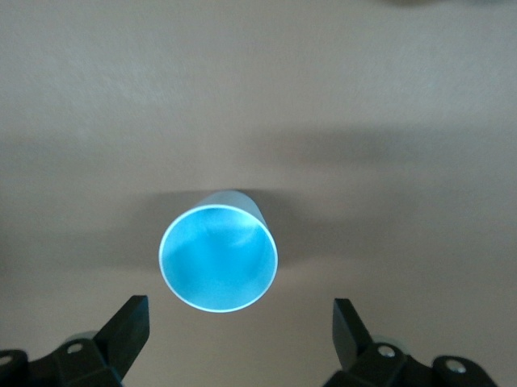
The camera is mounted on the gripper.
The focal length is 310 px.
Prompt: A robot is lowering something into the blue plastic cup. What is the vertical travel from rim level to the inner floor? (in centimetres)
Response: 7.6 cm

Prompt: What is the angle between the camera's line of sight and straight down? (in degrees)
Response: 15°

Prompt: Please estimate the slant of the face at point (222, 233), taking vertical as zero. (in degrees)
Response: 84°

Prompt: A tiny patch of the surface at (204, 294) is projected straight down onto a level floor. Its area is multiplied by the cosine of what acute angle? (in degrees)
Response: 81°

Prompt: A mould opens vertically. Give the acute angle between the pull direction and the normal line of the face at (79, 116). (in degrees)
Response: 0°

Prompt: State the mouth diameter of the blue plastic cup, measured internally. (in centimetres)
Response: 7.4 cm

